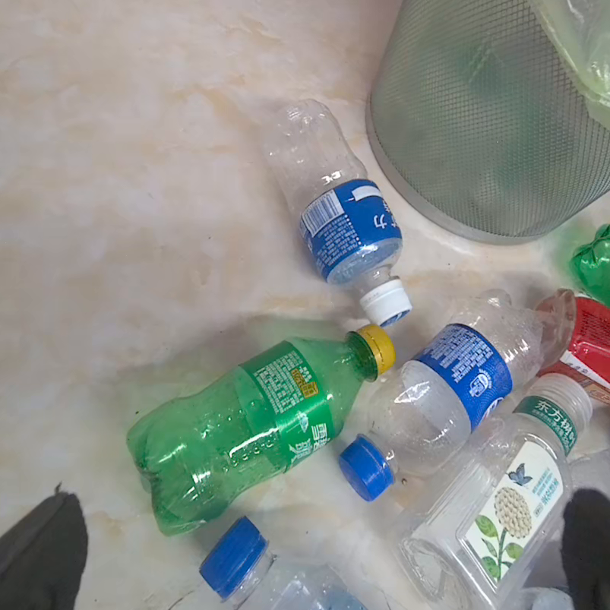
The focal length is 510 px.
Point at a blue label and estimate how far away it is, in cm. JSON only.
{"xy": [465, 358], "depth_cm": 31.5}
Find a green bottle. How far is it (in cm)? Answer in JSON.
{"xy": [216, 440], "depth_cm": 26.0}
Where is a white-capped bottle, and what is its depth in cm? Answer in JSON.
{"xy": [348, 225], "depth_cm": 33.5}
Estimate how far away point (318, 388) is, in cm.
28.2
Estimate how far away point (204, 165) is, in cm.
39.7
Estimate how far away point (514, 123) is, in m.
0.328
